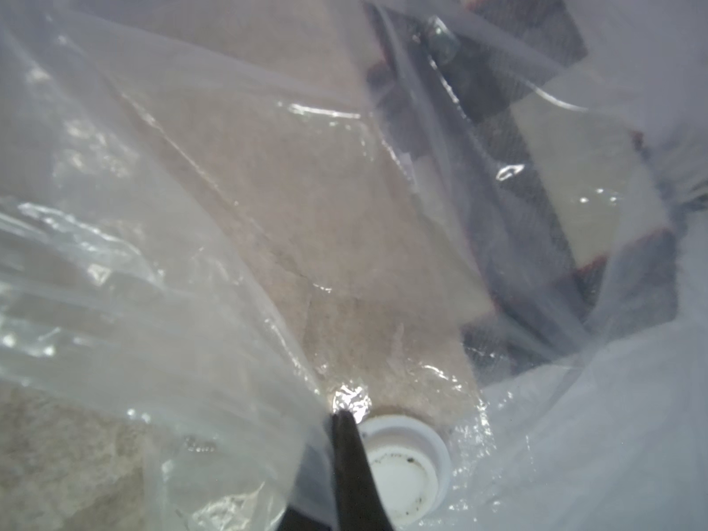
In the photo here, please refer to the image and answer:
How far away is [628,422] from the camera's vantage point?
17.2cm

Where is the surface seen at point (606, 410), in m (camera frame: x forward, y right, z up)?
(0.171, 0.134, -0.072)

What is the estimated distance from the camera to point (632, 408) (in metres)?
0.170

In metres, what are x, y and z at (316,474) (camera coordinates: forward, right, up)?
(0.068, -0.009, -0.045)

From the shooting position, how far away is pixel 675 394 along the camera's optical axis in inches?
6.62

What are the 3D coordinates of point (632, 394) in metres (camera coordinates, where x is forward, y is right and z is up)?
(0.168, 0.145, -0.063)

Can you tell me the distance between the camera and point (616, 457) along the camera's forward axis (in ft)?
0.575

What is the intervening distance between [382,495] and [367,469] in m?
0.130

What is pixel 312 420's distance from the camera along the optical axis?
167mm

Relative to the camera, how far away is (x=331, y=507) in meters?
0.062

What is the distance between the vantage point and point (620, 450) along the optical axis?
17.5 centimetres

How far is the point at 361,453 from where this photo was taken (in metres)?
0.074

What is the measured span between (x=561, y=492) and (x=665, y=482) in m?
0.053

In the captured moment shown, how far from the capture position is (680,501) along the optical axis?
0.581ft
